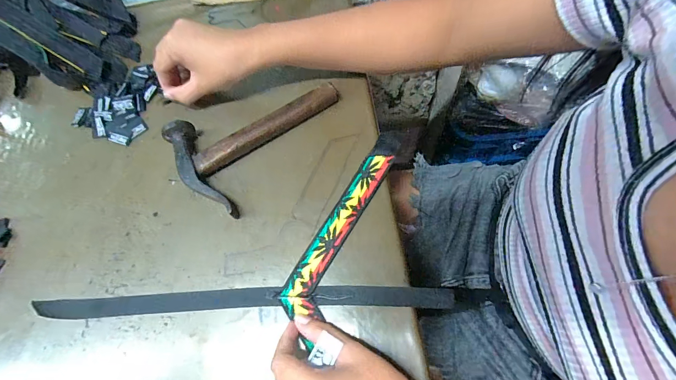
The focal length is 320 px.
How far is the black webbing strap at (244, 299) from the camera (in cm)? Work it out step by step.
Edge pixels: (32, 307), (453, 293)
Actual span ≈ 37.9 cm
Span in the image = √((453 − 32)² + (307 − 293)²) = 421 px
Distance = focal length × actual span ÷ span in the image = 320 × 37.9 ÷ 421 = 28.8 cm
